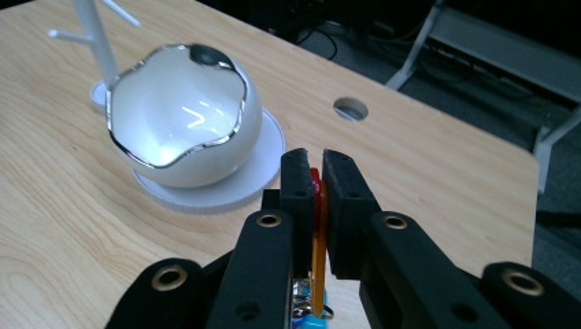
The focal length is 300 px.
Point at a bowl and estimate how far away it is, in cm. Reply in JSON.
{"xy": [184, 106], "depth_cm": 31.5}
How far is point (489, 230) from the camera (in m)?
0.319
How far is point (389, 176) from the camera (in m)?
0.350
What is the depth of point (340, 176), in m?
0.089
